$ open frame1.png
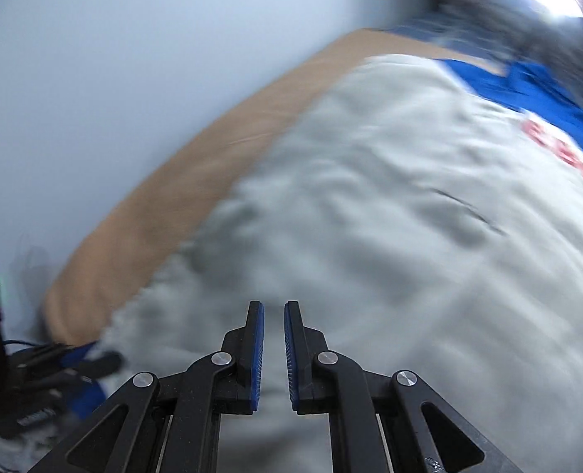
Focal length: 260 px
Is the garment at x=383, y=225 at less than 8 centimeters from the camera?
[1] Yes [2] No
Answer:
2
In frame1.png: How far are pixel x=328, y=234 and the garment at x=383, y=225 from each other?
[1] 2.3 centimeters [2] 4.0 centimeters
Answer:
2
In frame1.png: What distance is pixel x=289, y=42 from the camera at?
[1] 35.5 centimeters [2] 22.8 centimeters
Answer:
1
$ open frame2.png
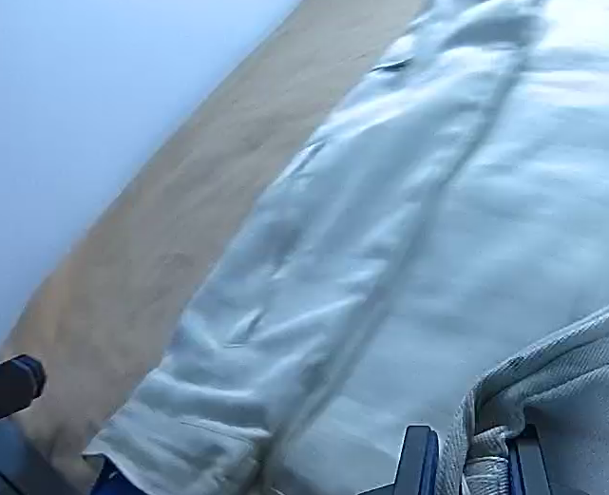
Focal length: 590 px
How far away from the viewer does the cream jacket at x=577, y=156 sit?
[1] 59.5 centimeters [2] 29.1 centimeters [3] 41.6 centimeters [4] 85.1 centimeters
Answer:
2
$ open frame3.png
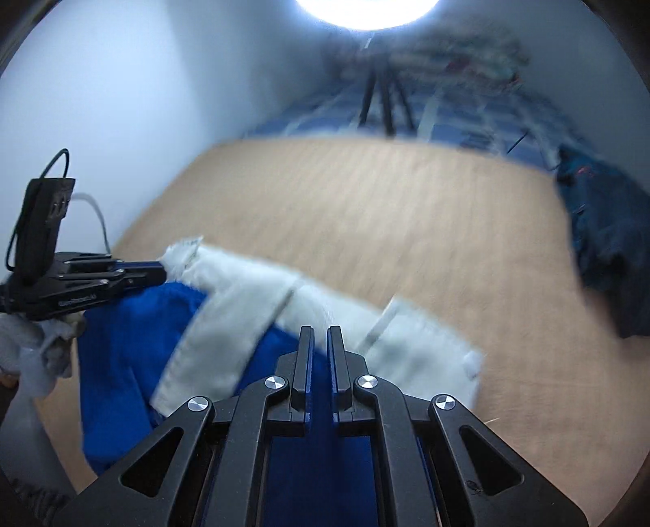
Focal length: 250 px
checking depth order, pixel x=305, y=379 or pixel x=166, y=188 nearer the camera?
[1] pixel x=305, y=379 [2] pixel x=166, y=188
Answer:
1
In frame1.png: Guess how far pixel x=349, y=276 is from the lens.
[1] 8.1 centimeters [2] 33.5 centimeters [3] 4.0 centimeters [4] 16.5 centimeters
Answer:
4
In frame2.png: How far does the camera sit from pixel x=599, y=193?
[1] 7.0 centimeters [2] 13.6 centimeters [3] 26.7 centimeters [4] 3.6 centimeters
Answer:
3
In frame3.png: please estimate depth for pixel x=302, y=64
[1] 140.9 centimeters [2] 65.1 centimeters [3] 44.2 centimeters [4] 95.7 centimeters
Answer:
2
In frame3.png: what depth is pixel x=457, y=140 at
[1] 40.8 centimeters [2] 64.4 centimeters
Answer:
1
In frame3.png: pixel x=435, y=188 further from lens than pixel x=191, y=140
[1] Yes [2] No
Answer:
2
